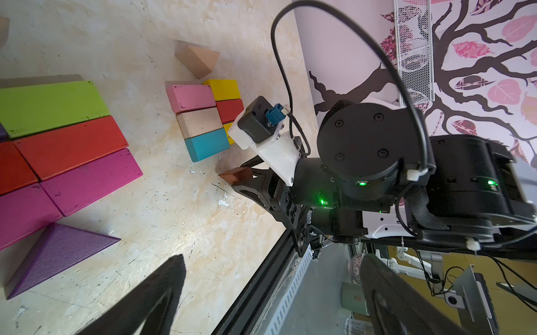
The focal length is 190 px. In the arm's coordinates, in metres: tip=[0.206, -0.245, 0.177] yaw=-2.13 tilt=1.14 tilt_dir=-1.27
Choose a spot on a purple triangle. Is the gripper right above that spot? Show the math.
Purple triangle: pixel (58, 254)
Where the gripper would land: (133, 244)
Gap right in the picture ≈ -0.054 m
Gap up in the picture ≈ 0.000 m
Picture right, in the arm's axes = (cos(yaw), sin(yaw)) = (cos(-2.13), sin(-2.13)) = (-0.531, -0.848)
Picture up, in the arm's axes = (-sin(yaw), cos(yaw)) = (0.848, -0.531)
Move = gap right · picture right + gap up · picture up = -0.054 · (-0.531, -0.848) + 0.000 · (0.848, -0.531) = (0.029, 0.046) m
Goal = tip + move = (0.206, -0.245) + (0.029, 0.046) = (0.235, -0.199) m
Distance to move = √(0.029² + 0.046²) = 0.054 m
Lined up (within 0.02 m)? 0.054 ≥ 0.02, so no
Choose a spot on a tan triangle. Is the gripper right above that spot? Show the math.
Tan triangle: pixel (199, 59)
Where the gripper would land: (133, 244)
Gap right in the picture ≈ 0.024 m
Gap up in the picture ≈ 0.210 m
Picture right, in the arm's axes = (cos(yaw), sin(yaw)) = (cos(-2.13), sin(-2.13)) = (-0.531, -0.848)
Picture up, in the arm's axes = (-sin(yaw), cos(yaw)) = (0.848, -0.531)
Move = gap right · picture right + gap up · picture up = 0.024 · (-0.531, -0.848) + 0.210 · (0.848, -0.531) = (0.165, -0.132) m
Goal = tip + move = (0.206, -0.245) + (0.165, -0.132) = (0.371, -0.377) m
Distance to move = √(0.165² + (-0.132)²) = 0.211 m
Lined up (within 0.02 m)? 0.211 ≥ 0.02, so no
